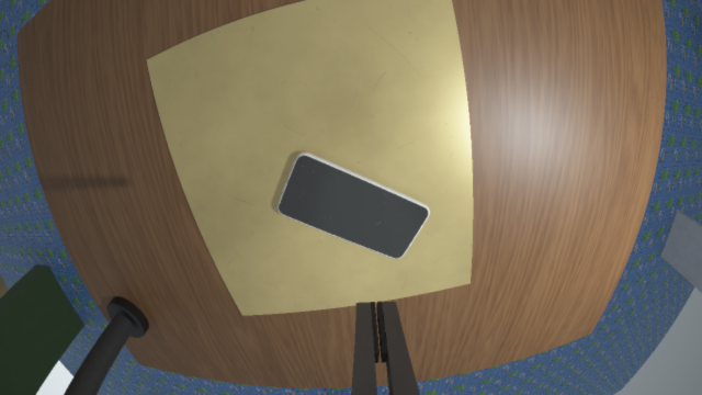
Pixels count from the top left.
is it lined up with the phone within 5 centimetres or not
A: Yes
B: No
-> A: Yes
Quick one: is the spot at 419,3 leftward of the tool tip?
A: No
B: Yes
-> A: No
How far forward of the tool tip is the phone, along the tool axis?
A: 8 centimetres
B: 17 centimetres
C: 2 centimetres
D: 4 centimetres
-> B: 17 centimetres
